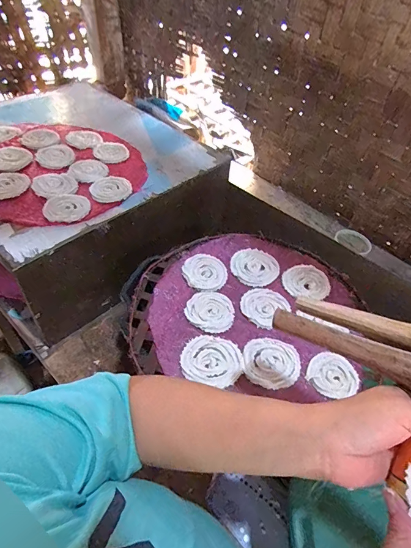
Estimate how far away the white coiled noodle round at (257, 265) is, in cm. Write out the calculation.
Endpoints: (230, 268), (279, 268)
Real size ≈ 8.9 cm
Apparent size = 279 − 230 = 49 px
Focal length ≈ 350 px
Distance = focal length × real size ÷ apparent size = 350 × 8.9 ÷ 49 = 63.6 cm
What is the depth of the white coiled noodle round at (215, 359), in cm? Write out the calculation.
Endpoints: (179, 362), (243, 362)
Real size ≈ 9.0 cm
Apparent size = 243 − 179 = 64 px
Distance = focal length × real size ÷ apparent size = 350 × 9.0 ÷ 64 = 49.2 cm
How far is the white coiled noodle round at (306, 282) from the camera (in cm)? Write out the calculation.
Endpoints: (281, 282), (329, 282)
Real size ≈ 8.3 cm
Apparent size = 329 − 281 = 48 px
Distance = focal length × real size ÷ apparent size = 350 × 8.3 ÷ 48 = 60.5 cm
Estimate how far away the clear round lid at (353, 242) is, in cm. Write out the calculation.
Endpoints: (337, 231), (371, 251)
Real size ≈ 9.7 cm
Apparent size = √((371 − 337)² + (251 − 231)²) = 39 px
Distance = focal length × real size ÷ apparent size = 350 × 9.7 ÷ 39 = 87.1 cm
